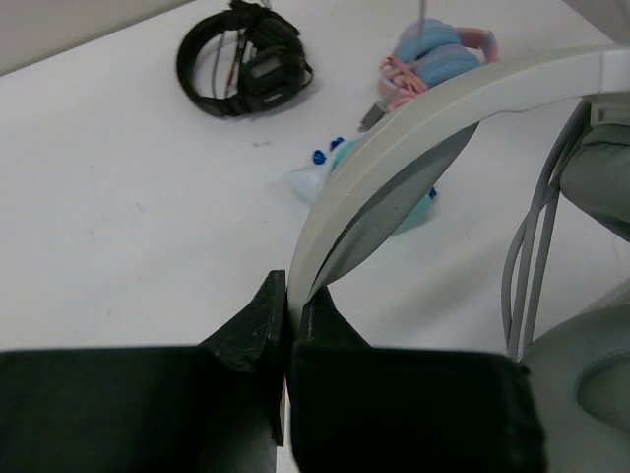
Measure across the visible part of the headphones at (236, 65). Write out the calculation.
Actual span ~ 17.1 cm
Edges: (189, 97), (295, 27)
Span in the image = sqrt((295 - 189)**2 + (97 - 27)**2) = 127 px
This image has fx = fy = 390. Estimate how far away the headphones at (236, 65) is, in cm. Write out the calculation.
Depth = focal length * actual span / span in the image = 390 * 17.1 / 127 = 52.5 cm
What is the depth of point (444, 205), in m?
0.483
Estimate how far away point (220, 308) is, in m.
0.435
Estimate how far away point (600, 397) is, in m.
0.143
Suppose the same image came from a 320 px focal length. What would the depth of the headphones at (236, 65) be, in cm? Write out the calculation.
Depth = focal length * actual span / span in the image = 320 * 17.1 / 127 = 43.1 cm
